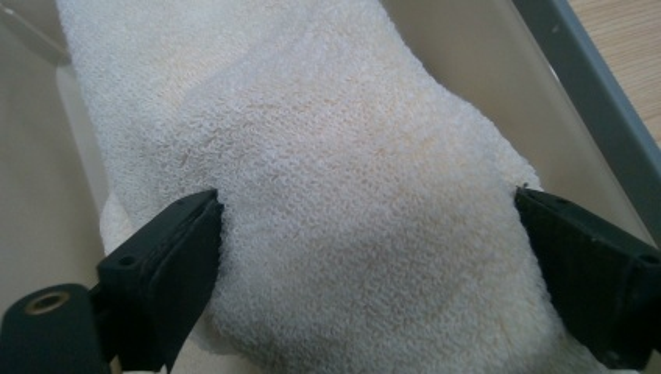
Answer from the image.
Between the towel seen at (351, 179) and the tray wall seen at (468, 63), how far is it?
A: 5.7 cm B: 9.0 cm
B

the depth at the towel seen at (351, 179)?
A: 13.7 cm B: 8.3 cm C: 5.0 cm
B

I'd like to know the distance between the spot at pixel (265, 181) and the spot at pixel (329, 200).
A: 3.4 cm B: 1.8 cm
B

